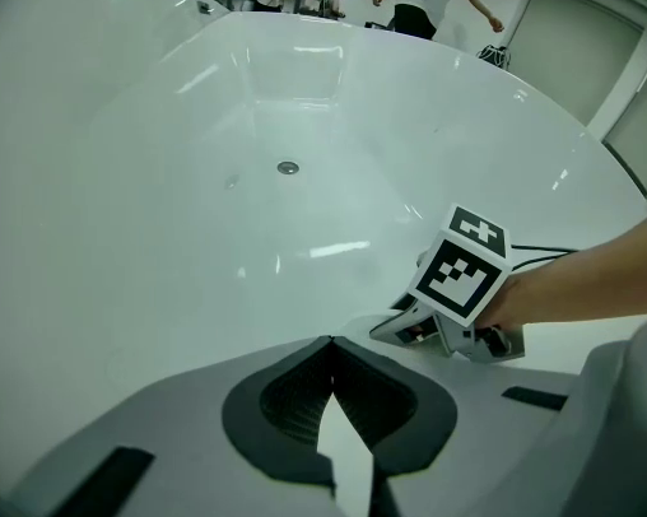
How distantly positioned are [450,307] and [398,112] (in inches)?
26.53

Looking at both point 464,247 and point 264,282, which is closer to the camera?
point 464,247

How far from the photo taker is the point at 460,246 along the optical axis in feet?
0.444

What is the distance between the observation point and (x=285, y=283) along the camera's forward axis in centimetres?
37.3

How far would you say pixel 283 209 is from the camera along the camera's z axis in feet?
1.525

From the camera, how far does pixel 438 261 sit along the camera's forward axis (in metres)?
0.149

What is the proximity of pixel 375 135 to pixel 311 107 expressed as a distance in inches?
15.74

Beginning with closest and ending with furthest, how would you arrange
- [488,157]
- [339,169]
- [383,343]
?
1. [383,343]
2. [488,157]
3. [339,169]

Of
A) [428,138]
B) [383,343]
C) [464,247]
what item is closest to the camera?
[464,247]

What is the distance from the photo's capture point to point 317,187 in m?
0.528

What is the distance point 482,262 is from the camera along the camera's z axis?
12.8 cm

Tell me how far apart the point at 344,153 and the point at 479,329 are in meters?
0.658

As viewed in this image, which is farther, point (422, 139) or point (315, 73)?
point (315, 73)

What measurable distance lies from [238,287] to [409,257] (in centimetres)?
39.4

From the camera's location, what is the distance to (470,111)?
0.326 meters

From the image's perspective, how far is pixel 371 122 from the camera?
649 millimetres

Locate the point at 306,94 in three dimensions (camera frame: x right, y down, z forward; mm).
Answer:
(-91, -808, 765)

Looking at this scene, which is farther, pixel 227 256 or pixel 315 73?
pixel 315 73

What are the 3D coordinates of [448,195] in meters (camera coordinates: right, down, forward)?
(0.331, -0.163, 0.437)

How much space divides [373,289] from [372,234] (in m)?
0.146

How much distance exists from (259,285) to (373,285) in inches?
9.36

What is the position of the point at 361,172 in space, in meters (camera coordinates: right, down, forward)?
(0.124, -0.284, 0.591)

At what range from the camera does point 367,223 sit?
0.493 m
